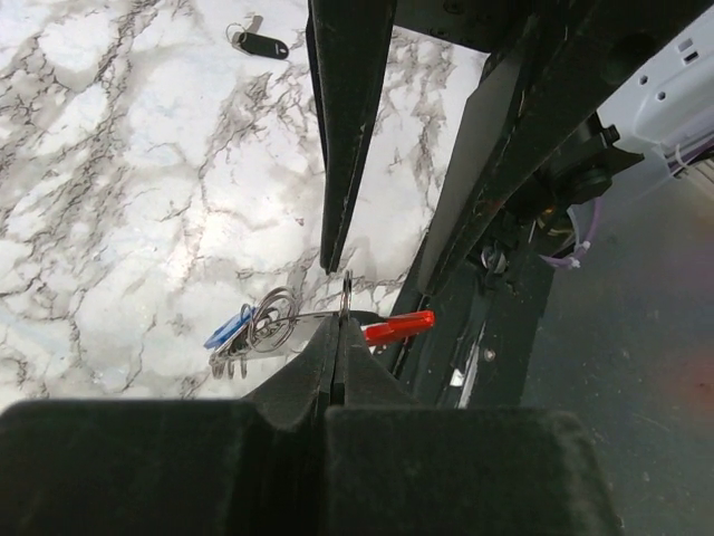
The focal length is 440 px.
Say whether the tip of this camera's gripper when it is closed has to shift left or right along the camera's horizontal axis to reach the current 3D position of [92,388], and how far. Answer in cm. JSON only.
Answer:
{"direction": "left", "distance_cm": 16.6}

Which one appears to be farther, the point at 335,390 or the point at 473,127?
the point at 473,127

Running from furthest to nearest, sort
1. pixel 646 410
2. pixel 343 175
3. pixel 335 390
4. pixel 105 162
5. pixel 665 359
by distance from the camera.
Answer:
pixel 665 359 > pixel 646 410 > pixel 105 162 > pixel 343 175 > pixel 335 390

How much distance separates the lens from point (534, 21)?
3.68 inches

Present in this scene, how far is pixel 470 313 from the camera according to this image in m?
0.42

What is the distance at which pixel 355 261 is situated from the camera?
386 mm

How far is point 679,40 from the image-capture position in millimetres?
294

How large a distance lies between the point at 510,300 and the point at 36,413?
0.45 m

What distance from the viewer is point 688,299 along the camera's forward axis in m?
0.57

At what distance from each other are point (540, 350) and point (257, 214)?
0.999 ft

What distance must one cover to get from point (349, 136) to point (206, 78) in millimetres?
341

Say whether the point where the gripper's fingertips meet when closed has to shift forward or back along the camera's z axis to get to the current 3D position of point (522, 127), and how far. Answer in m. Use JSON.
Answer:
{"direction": "back", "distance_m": 0.054}

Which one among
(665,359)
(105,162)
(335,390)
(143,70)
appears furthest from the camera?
(665,359)

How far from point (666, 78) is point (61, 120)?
438 millimetres

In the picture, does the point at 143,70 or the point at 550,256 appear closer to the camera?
the point at 143,70

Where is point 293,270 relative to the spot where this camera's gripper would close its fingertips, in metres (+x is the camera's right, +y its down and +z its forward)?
(-0.048, -0.021, 0.211)

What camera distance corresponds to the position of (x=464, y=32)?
13.1cm

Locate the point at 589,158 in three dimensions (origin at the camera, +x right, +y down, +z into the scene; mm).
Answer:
(185, -93, 350)

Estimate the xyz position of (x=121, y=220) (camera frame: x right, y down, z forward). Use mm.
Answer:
(-174, -38, 317)

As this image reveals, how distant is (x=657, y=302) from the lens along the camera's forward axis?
1.768 feet

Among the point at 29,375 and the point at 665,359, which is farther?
the point at 665,359

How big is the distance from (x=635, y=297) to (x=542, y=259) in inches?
5.76

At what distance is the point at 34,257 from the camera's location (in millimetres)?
287

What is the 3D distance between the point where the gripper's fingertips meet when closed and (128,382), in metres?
0.21

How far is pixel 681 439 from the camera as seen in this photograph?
1.578 feet

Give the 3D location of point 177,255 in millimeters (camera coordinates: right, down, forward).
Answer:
(-136, -14, 326)

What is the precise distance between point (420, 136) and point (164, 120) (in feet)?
0.82
